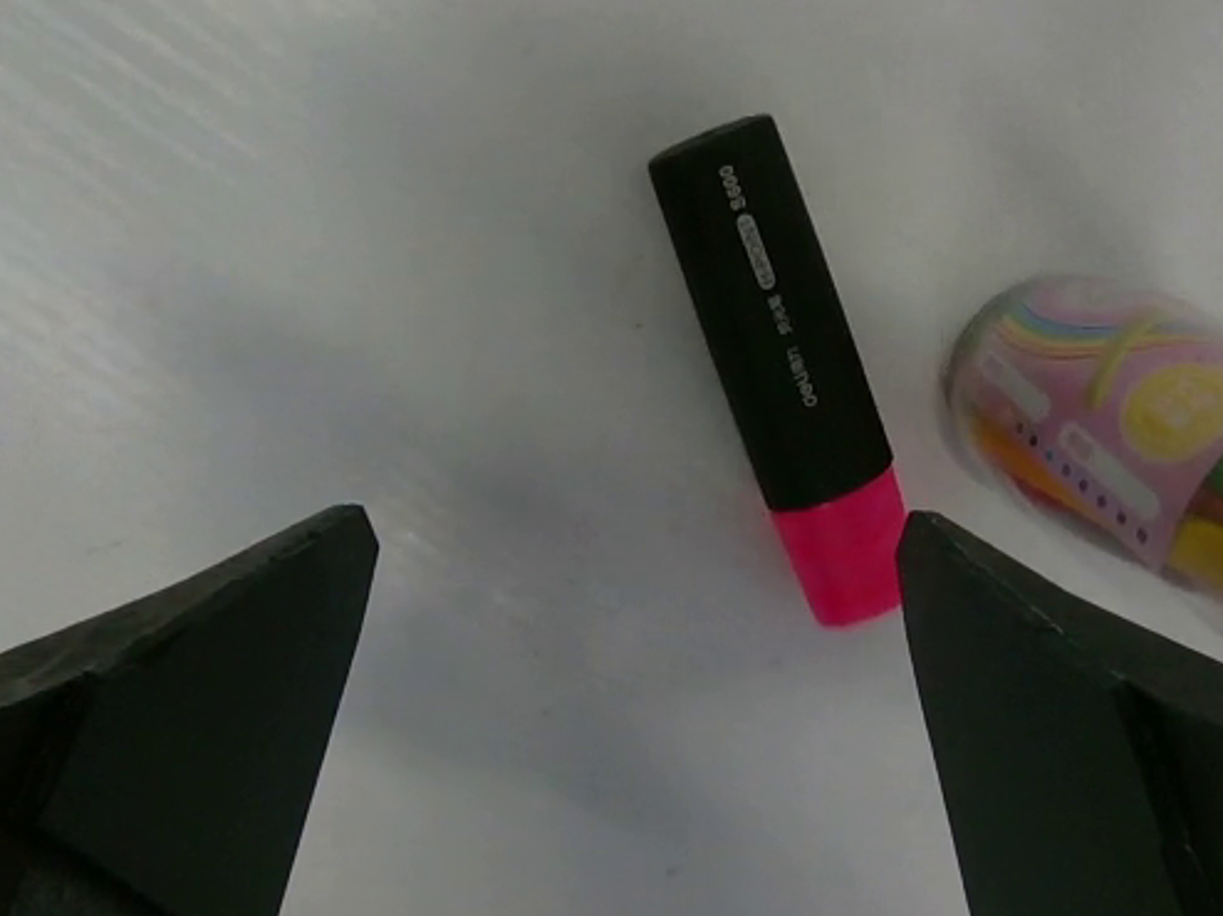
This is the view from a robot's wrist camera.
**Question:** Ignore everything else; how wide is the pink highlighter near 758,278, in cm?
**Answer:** about 2.5 centimetres

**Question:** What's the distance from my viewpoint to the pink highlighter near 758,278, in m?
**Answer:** about 0.174 metres

